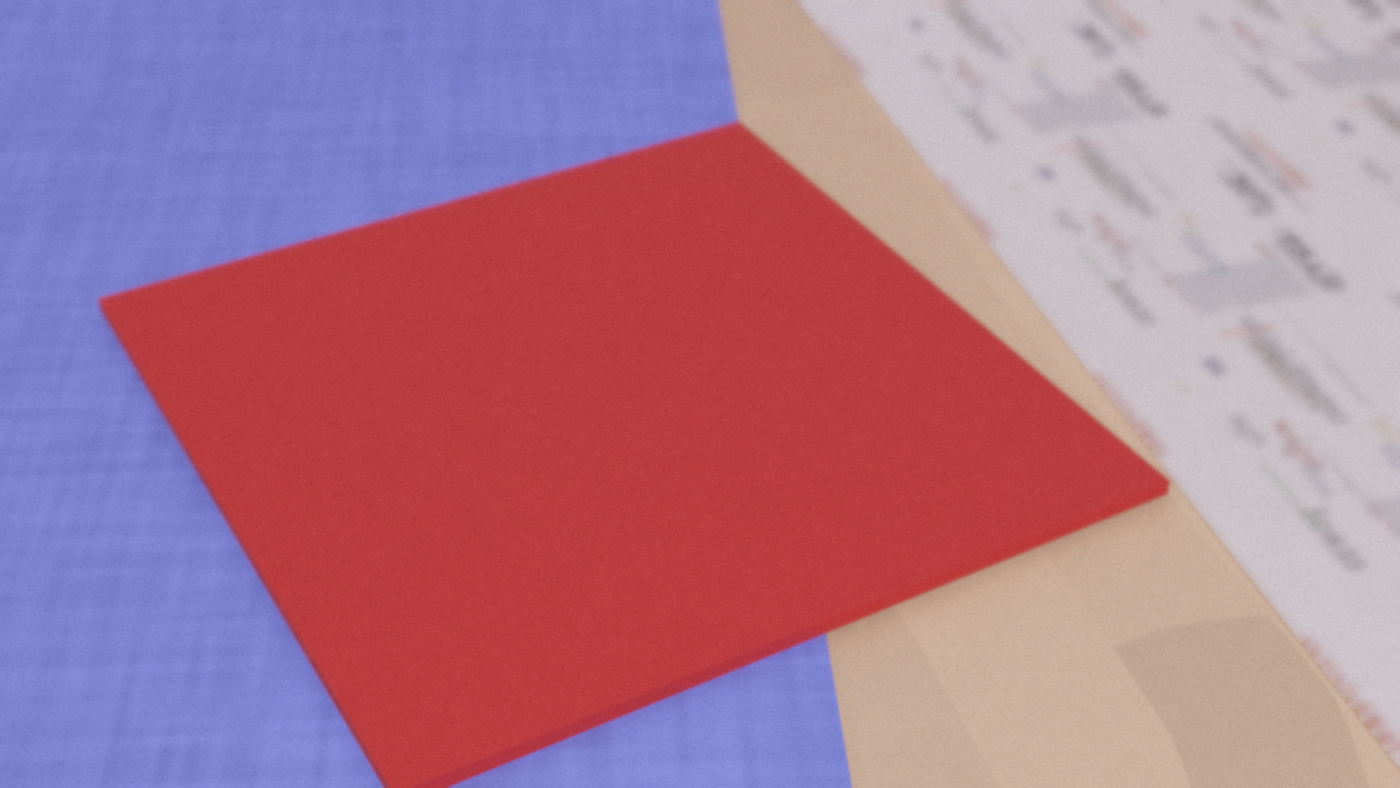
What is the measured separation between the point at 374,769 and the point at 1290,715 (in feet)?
0.324

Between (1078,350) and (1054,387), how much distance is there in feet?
4.192

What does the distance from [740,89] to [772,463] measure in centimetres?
10.2

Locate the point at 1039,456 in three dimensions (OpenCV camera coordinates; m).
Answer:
(0.042, 0.008, 0.248)

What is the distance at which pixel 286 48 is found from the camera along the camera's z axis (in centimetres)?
33.8

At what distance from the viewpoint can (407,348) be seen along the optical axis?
26.5 cm

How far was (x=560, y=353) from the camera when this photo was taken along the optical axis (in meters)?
0.264

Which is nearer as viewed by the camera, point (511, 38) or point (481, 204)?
point (481, 204)

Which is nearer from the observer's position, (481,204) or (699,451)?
(699,451)

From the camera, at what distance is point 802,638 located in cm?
22.4

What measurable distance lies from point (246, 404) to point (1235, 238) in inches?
58.35

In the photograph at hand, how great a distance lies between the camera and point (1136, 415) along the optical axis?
4.756 ft

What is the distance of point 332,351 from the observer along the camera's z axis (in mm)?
264

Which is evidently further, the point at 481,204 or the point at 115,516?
the point at 481,204

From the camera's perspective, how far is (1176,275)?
1.598 meters

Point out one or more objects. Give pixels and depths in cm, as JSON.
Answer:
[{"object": "tile", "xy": [601, 442], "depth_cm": 24.9}]

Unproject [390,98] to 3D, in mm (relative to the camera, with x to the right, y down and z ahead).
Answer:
(-50, -48, 324)

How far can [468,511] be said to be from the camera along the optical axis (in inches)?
9.38
